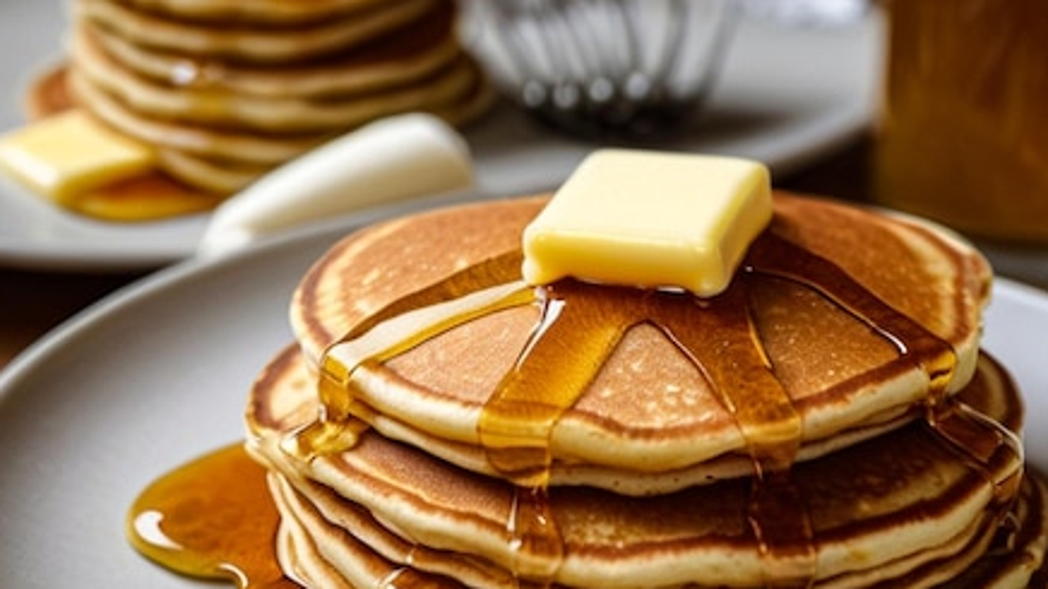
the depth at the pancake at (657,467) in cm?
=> 45.1cm.
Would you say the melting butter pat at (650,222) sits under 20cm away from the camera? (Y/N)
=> N.
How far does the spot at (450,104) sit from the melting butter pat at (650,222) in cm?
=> 21.1cm.
